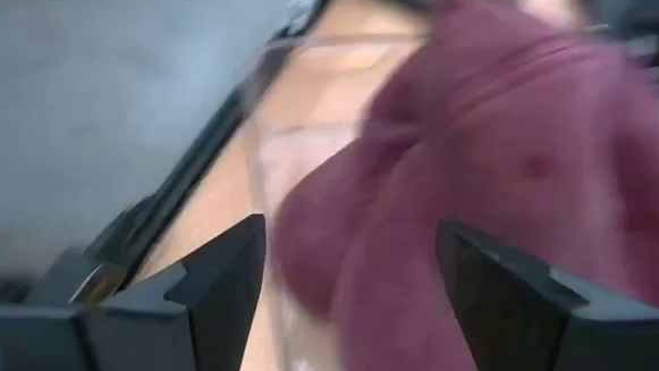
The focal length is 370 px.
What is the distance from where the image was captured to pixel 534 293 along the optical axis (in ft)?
0.220

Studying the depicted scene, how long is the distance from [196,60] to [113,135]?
42.7 cm

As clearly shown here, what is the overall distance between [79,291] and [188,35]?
1464 millimetres

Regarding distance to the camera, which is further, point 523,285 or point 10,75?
point 10,75

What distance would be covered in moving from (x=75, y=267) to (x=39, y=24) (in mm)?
1652

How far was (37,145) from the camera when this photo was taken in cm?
119.8

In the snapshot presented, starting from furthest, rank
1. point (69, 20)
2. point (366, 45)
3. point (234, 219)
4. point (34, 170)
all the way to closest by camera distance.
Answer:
point (69, 20)
point (34, 170)
point (366, 45)
point (234, 219)

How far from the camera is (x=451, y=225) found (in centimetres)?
9.8

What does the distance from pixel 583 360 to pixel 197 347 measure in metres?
0.060

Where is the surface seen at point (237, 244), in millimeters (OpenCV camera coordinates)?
(-21, 13, 82)

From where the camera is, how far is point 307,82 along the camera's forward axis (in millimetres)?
389

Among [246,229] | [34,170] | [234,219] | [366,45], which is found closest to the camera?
[246,229]

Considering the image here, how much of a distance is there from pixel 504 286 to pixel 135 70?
1.576 metres

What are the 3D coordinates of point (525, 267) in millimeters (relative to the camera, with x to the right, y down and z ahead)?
(39, 16, 75)

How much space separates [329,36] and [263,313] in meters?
0.302

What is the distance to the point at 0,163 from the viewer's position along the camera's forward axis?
115.2cm

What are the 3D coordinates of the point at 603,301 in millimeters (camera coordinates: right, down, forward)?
(46, 19, 63)

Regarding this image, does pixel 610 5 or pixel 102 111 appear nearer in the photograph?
pixel 610 5

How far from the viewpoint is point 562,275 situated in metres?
0.072

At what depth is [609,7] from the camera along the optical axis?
459 mm

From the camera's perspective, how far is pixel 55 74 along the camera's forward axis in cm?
130.5

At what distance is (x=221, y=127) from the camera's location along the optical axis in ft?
1.146
